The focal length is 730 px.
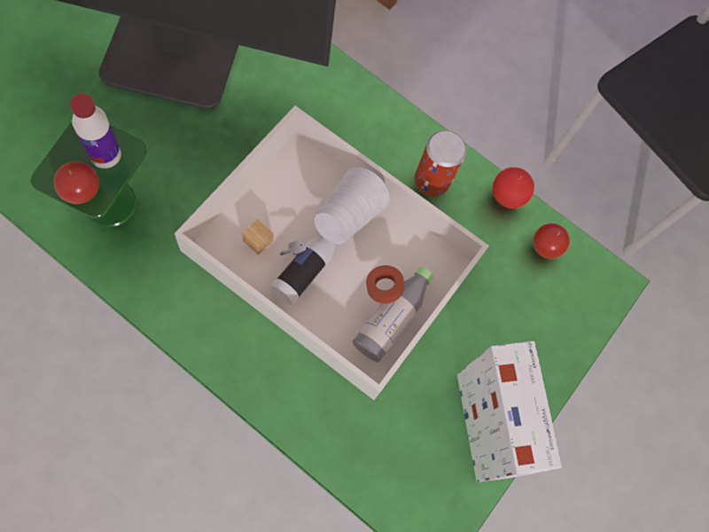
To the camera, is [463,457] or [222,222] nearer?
[463,457]

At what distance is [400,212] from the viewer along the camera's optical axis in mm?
1271

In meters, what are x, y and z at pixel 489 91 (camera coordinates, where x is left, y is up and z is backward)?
(-0.454, 0.584, -2.465)

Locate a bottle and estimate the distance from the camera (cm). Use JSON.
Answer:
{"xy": [94, 131], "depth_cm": 99.6}

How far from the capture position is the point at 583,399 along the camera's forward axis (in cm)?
214.5

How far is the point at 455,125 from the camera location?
2408 millimetres

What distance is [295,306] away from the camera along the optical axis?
1197mm

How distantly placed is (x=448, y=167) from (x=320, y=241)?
0.239 metres

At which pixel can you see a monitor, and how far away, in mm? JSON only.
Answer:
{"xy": [202, 59], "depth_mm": 1324}

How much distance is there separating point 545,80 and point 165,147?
163.0 centimetres

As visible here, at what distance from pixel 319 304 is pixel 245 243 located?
0.161 metres

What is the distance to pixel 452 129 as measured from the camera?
7.883ft

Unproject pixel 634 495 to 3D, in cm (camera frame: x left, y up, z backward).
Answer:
(-79.0, -64.5, -206.8)

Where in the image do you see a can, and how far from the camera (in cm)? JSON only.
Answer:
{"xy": [440, 162], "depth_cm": 117.8}

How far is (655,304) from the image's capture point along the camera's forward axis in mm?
2268

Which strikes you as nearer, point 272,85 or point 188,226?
point 188,226

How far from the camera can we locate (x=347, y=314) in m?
1.201

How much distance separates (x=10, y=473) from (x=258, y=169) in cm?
122.0

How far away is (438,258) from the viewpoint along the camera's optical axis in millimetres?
1250

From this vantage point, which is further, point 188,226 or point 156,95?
point 156,95
